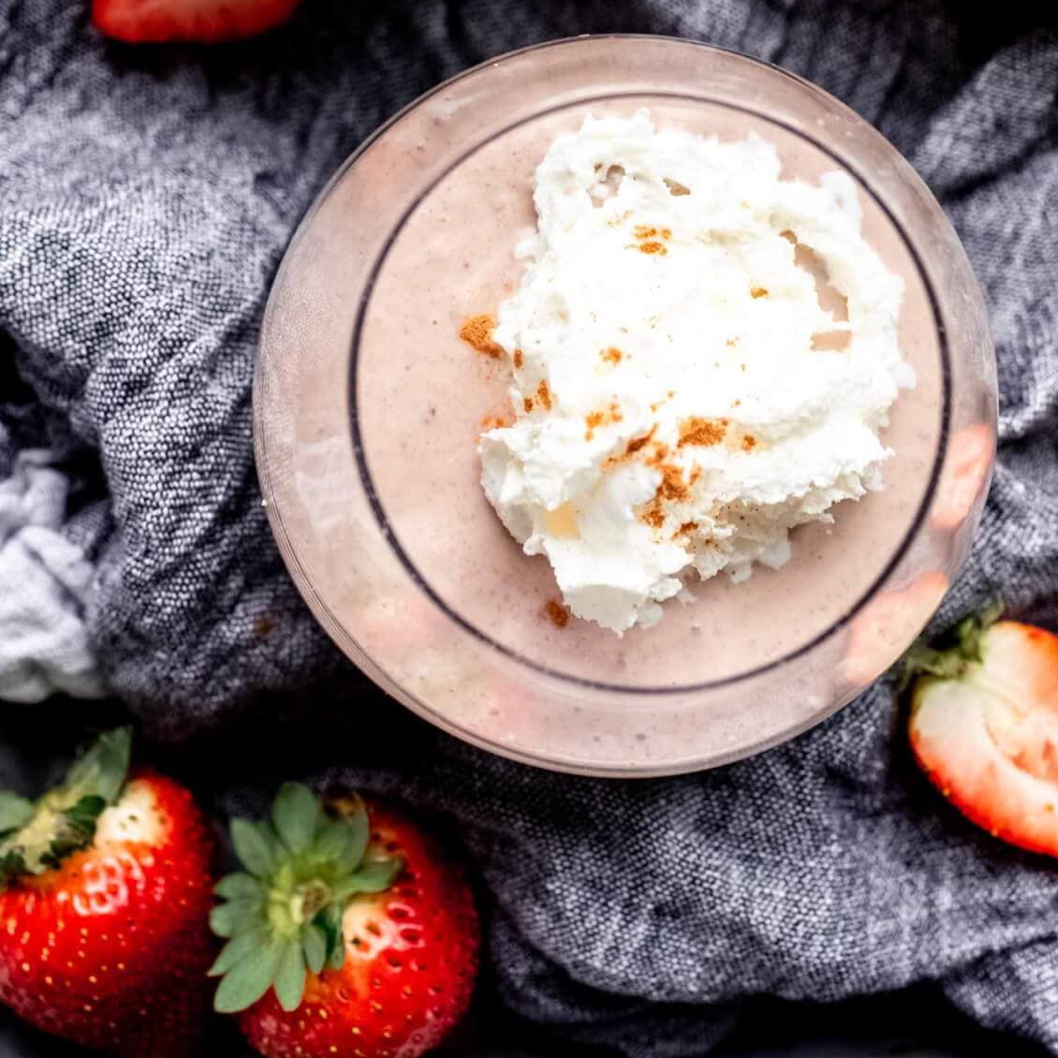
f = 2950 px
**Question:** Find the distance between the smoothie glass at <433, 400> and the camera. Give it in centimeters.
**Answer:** About 36.9cm.

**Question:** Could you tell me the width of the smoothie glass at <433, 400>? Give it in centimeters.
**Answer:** About 9.3cm.

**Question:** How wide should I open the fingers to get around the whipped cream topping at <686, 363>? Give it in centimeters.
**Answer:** About 4.8cm.

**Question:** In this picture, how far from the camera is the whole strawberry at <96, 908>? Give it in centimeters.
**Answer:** About 39.7cm.

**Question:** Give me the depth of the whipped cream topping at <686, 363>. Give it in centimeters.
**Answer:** About 35.7cm.

